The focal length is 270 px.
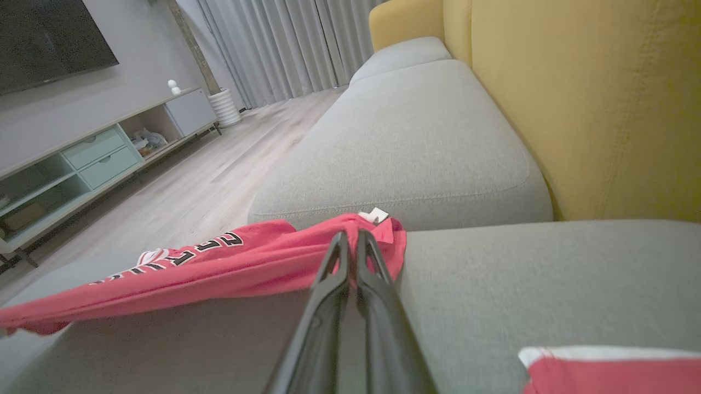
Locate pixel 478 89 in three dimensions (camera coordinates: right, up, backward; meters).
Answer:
(0.355, 0.361, -0.745)

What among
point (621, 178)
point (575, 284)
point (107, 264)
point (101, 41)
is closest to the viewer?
point (575, 284)

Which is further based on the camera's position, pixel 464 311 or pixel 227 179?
pixel 227 179

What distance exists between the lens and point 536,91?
459 mm

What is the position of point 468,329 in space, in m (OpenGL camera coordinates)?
(0.086, -0.081, -0.195)

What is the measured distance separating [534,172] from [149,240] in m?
1.569

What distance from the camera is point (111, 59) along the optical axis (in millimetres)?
2062

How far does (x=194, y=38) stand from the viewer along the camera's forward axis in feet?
8.945

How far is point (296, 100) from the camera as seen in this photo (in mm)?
3284

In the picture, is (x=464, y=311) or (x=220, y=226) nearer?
(x=464, y=311)

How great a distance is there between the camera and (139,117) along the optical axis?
2337mm

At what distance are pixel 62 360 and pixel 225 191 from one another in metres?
1.380

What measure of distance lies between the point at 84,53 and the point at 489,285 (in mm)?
2963

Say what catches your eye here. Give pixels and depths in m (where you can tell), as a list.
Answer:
- low media cabinet (98,152): 1.757 m
- dark flat television (49,38)
- red-and-white jersey (219,268)

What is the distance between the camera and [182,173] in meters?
2.100

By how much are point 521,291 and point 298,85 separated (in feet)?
12.205

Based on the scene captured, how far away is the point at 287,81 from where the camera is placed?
3.396 m

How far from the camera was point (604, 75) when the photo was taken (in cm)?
28.7
